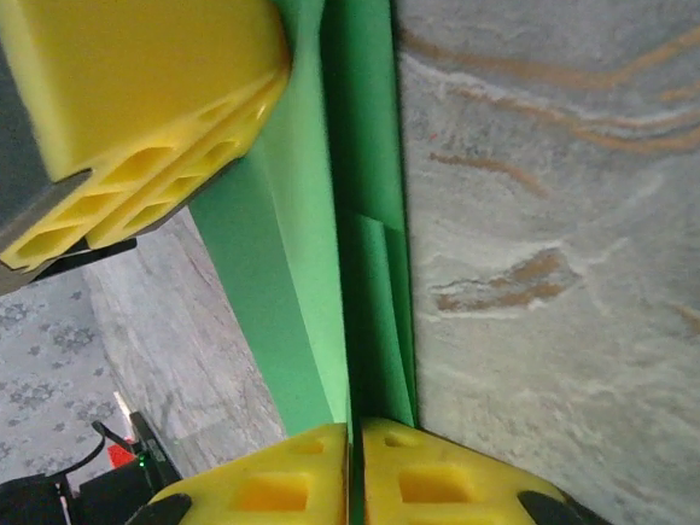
Question: How far apart are the point at <686, 435> and the point at <186, 486> in real space, point to point? Roughly is fine. Use a full sentence.
Answer: The point at <686, 435> and the point at <186, 486> sit about 6 centimeters from each other.

Question: What margin of depth does the point at <223, 208> have over the point at <686, 435>? Roughly is fine. Use a full sentence.
Answer: The additional distance from the camera to the point at <223, 208>, beyond the point at <686, 435>, is 8 centimeters.

Question: does the camera sit more than 3 centimeters from the point at <537, 344>
Yes or no?
Answer: Yes.

Question: How much distance separates the camera from the point at <227, 83>? Roughly is fine. Use a full sentence.
Answer: The camera is separated from the point at <227, 83> by 7 centimeters.

